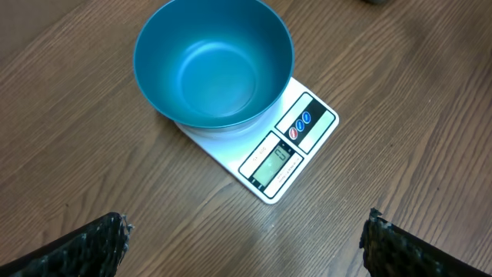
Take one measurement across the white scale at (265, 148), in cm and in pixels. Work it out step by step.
Actual size ~ 15.0 cm
Edge pixels: (224, 166), (297, 81)
Size in the image = sqrt((297 - 224)**2 + (166 - 81)**2) = 112 px
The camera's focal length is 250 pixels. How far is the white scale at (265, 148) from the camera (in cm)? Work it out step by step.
Distance = focal length * actual size / size in the image = 250 * 15.0 / 112 = 33.5 cm
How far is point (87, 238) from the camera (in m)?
0.074
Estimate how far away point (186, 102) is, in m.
0.307
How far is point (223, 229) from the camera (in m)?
0.305
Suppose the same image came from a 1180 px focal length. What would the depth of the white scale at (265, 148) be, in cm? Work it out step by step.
Distance = focal length * actual size / size in the image = 1180 * 15.0 / 112 = 158.0 cm
